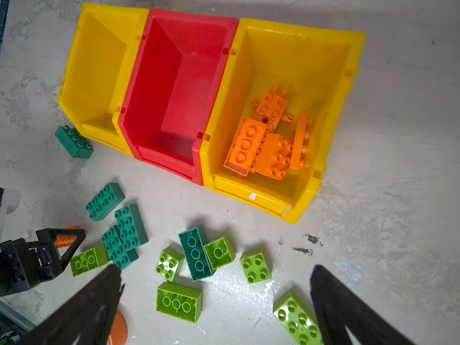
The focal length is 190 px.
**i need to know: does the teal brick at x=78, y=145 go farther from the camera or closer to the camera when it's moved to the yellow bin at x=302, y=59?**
Closer.

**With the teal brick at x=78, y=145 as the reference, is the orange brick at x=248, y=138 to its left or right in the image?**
Right.

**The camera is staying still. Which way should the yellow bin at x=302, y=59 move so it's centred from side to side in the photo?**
Left.

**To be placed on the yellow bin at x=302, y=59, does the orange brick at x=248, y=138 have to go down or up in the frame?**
Up.

